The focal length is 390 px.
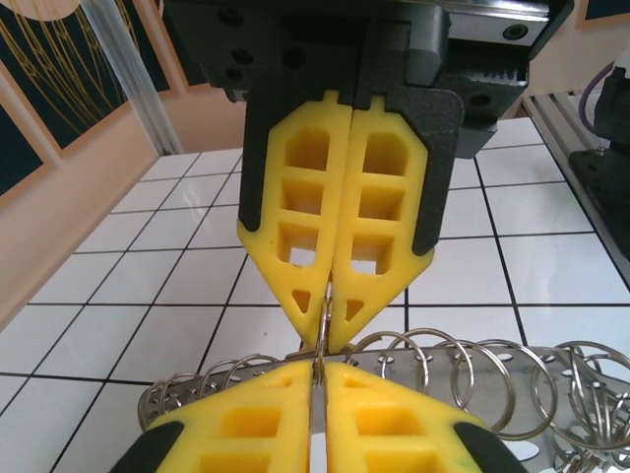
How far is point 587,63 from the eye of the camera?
635mm

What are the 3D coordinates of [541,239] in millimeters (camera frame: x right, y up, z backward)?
(248, -1, -420)

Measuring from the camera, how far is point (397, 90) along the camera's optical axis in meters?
0.10

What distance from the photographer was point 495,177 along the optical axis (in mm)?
521

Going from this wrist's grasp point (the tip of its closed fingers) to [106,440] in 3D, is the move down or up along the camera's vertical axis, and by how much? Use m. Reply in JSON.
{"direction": "down", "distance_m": 0.146}

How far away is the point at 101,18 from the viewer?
70.2 centimetres

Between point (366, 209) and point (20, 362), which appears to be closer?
point (366, 209)

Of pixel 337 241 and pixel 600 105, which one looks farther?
pixel 600 105

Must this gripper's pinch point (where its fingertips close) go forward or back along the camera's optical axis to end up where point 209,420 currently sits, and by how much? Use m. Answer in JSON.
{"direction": "back", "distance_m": 0.028}

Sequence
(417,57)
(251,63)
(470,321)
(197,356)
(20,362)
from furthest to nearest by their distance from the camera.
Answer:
(20,362)
(197,356)
(470,321)
(251,63)
(417,57)

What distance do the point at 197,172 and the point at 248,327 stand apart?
0.40 meters

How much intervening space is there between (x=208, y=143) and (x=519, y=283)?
0.70 meters

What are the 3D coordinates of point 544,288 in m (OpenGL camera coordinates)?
(0.223, -0.048, -0.372)

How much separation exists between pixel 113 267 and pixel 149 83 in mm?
434

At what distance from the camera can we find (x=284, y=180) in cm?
10.0

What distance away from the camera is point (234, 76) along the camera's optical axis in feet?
0.42

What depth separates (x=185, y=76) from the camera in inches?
30.46

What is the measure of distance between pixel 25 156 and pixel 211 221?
0.956ft

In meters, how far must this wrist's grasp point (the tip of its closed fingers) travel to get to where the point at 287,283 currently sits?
0.03

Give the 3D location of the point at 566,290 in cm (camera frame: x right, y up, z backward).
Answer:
(24.0, -4.9, -36.5)

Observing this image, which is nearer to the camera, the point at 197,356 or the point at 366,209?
the point at 366,209

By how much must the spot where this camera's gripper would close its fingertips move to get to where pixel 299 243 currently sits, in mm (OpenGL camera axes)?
(-5, 33, -19)

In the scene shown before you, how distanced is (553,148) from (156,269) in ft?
1.89

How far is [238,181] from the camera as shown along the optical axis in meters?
0.66

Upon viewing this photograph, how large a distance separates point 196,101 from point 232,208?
0.34m

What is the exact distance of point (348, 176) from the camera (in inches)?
3.91

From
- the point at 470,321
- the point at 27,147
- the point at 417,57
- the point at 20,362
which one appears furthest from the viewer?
the point at 27,147
